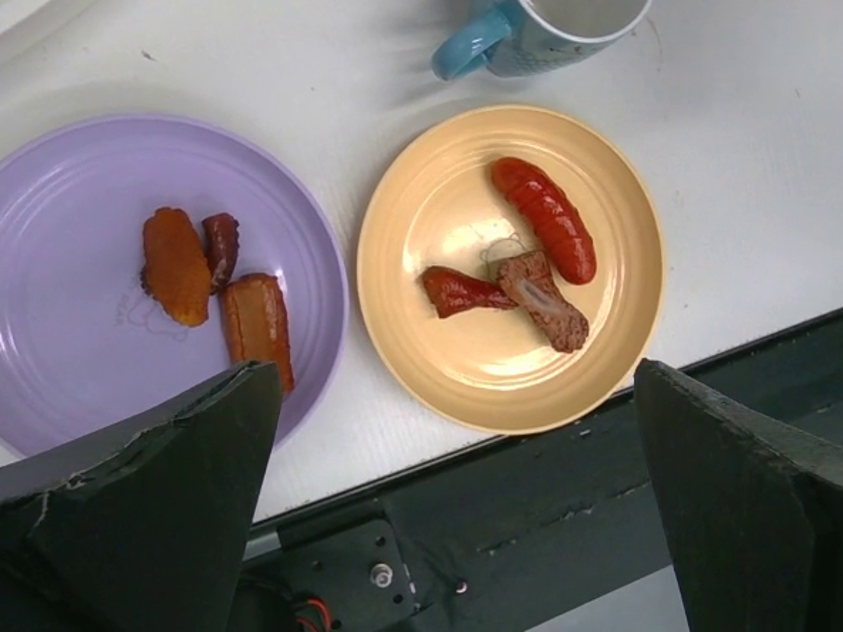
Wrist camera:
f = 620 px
Which way does the purple plate seen at [68, 354] travel if it's shoved outward, away from the photo's middle, right or left?
=> Left
Would pulling the purple plate seen at [68, 354] to the left bring it closer to the centre of the photo?
=> No
